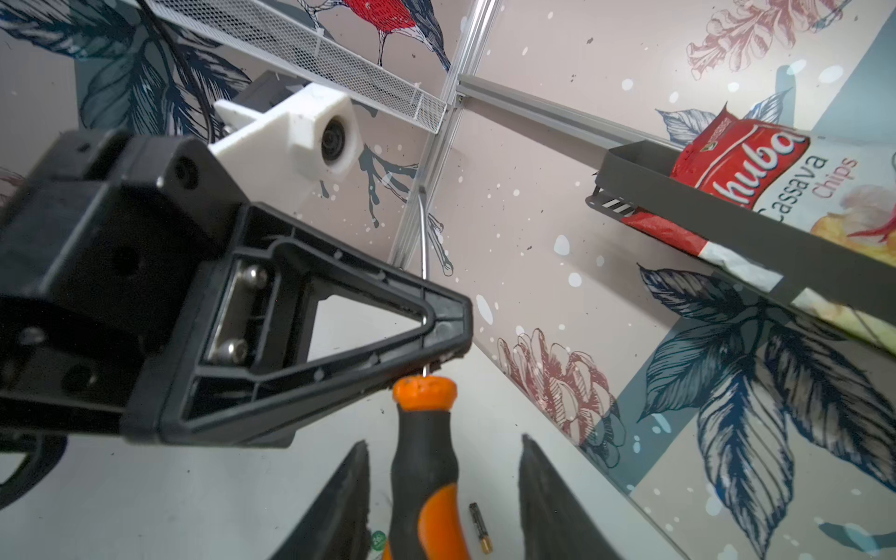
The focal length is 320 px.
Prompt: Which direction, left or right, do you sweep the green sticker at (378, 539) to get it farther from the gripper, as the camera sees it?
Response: left

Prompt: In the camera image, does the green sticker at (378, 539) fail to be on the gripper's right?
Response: yes

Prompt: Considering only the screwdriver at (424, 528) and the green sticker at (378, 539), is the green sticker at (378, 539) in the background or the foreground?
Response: the background

